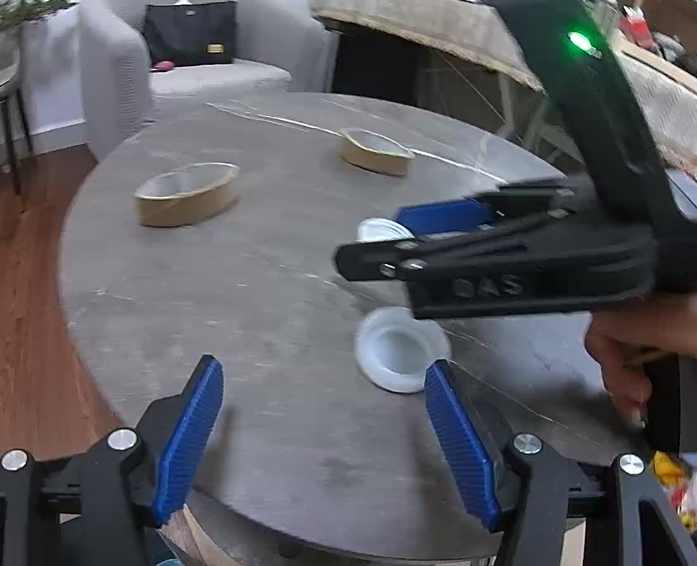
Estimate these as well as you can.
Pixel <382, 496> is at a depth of 122 mm.
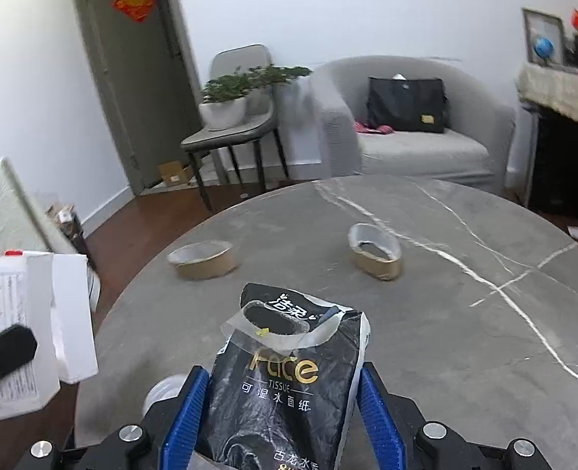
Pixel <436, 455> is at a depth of 58 mm.
